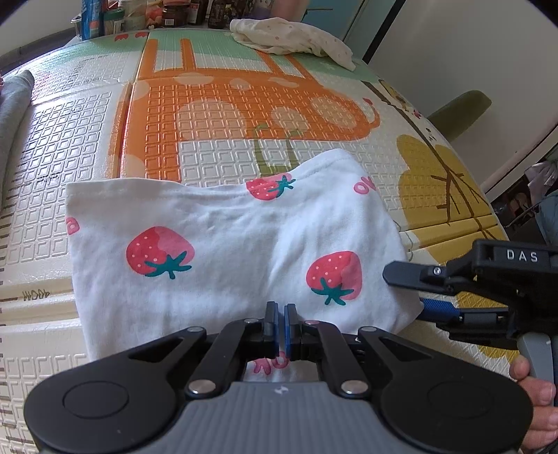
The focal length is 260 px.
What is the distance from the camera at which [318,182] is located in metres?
0.210

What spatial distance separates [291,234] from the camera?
0.182 metres

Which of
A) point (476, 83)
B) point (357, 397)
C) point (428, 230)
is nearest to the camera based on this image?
point (357, 397)

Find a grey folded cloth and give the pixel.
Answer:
(13,104)

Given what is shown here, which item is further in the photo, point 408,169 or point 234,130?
point 408,169

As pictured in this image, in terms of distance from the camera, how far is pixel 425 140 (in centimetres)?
40.7

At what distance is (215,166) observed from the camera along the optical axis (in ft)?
0.733

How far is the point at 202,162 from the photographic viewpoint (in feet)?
0.727

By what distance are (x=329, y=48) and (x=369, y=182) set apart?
47.6 centimetres

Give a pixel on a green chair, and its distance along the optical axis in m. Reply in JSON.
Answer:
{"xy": [460, 108], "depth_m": 0.930}

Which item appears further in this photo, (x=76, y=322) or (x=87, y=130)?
(x=87, y=130)

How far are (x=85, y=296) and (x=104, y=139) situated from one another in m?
0.176

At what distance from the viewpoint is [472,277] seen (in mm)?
120

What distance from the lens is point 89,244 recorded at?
125 mm

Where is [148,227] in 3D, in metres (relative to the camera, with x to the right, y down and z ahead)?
(-0.083, -0.010, 0.150)

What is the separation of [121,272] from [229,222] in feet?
0.257

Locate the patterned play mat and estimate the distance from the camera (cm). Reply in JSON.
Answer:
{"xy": [243, 115], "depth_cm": 27.1}

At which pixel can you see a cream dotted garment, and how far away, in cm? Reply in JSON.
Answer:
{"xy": [293, 35], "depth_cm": 41.4}

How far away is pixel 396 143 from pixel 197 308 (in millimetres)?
367

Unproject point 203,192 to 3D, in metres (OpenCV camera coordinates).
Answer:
(-0.053, -0.036, 0.175)

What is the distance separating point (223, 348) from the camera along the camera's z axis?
0.259ft
